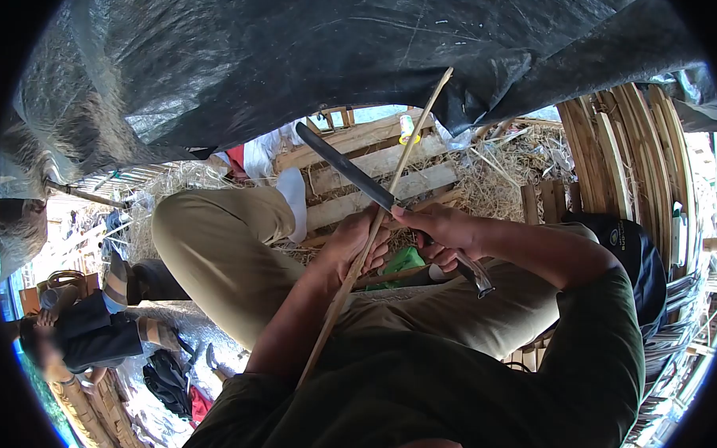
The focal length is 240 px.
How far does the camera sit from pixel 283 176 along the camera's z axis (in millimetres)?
831

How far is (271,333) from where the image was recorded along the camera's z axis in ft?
1.11

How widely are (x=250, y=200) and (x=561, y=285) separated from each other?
619 mm

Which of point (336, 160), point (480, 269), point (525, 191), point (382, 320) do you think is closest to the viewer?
point (480, 269)

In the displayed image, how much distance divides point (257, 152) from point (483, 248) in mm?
748

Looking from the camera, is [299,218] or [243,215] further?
[299,218]

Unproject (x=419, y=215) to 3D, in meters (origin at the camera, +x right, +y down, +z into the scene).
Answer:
(0.082, -0.011, 0.321)

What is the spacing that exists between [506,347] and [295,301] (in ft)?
1.24

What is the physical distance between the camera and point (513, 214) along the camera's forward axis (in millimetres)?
1084

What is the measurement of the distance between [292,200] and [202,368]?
0.67 m

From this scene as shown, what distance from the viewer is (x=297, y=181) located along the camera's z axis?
0.81m

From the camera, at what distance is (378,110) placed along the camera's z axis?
135.0 centimetres

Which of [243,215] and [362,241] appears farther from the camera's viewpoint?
[243,215]

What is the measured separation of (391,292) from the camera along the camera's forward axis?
0.61m

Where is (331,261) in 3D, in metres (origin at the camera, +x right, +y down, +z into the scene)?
(-0.036, 0.051, 0.328)

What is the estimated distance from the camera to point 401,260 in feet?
3.48

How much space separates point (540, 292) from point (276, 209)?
2.075 ft

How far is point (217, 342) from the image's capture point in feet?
1.94

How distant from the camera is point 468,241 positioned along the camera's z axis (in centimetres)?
30.3

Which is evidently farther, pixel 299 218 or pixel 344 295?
pixel 299 218

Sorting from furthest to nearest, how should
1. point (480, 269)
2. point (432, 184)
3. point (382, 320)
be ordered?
point (432, 184) > point (382, 320) > point (480, 269)

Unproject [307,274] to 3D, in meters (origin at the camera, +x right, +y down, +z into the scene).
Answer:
(-0.072, 0.072, 0.335)

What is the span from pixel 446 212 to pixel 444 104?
38.8cm
